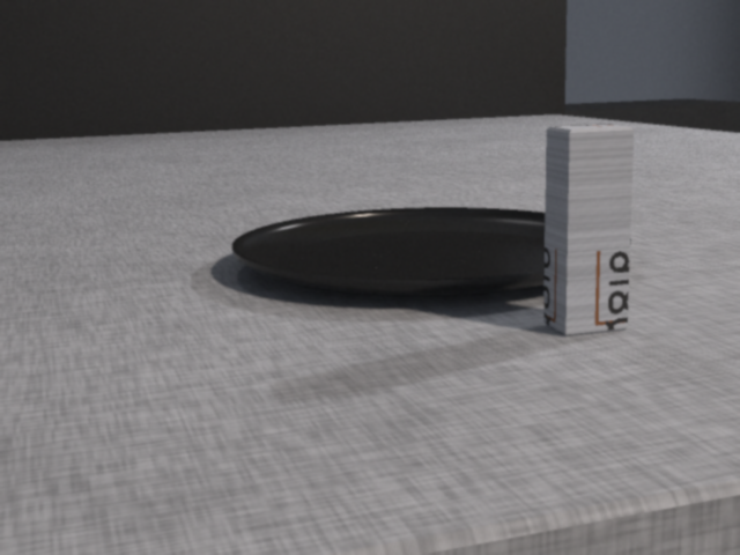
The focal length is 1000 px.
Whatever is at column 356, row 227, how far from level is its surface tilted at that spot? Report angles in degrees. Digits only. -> 21
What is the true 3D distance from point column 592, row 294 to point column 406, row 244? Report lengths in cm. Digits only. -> 14
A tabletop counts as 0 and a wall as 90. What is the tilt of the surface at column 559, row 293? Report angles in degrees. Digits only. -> 90
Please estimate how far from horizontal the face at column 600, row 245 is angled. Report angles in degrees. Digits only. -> 90
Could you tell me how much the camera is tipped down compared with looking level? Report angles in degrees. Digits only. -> 13
